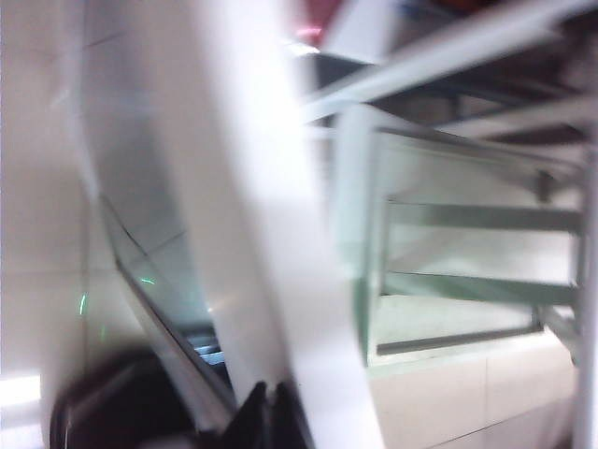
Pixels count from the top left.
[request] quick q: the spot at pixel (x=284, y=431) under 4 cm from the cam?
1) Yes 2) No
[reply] 2
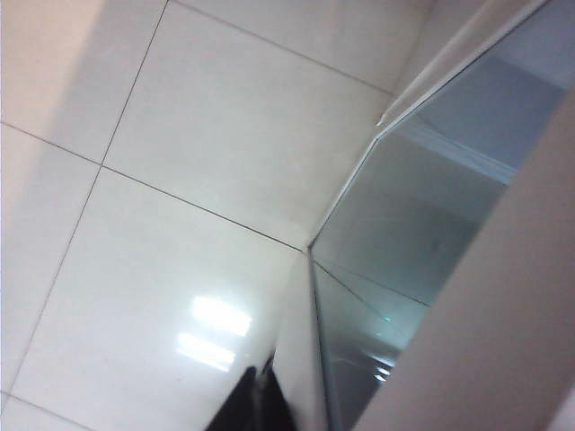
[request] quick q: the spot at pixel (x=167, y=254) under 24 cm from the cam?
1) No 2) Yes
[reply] 1
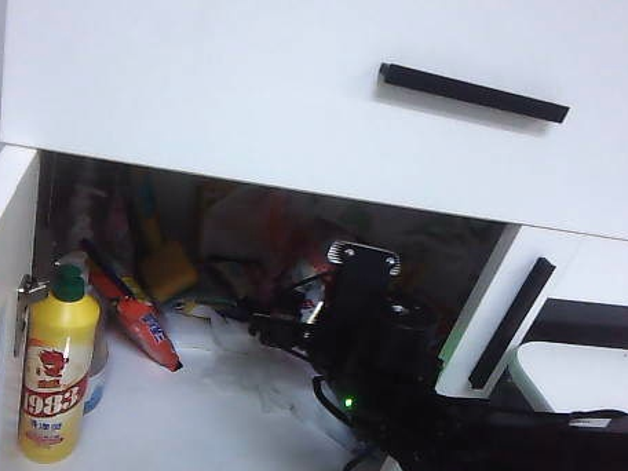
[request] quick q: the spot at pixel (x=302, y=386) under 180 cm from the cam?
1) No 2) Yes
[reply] 2
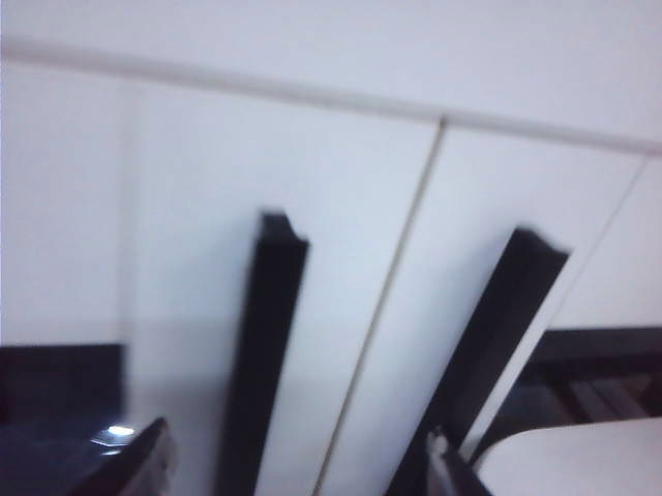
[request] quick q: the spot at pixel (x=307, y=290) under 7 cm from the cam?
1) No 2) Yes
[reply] 1
